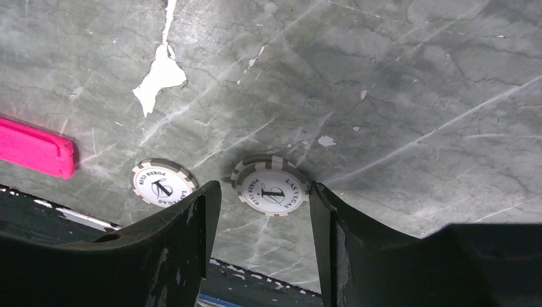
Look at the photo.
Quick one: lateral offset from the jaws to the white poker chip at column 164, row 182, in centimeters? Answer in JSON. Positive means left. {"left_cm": 5.8}
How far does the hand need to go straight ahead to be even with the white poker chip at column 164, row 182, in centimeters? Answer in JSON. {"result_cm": 0.7}
